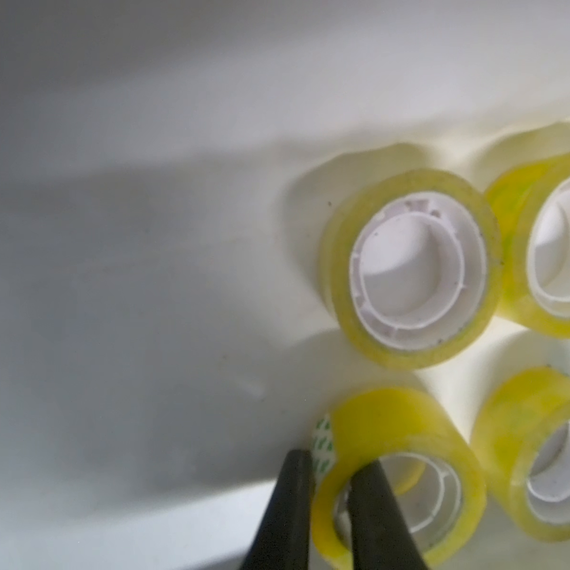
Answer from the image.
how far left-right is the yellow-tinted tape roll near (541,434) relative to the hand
Right by 6.0 cm
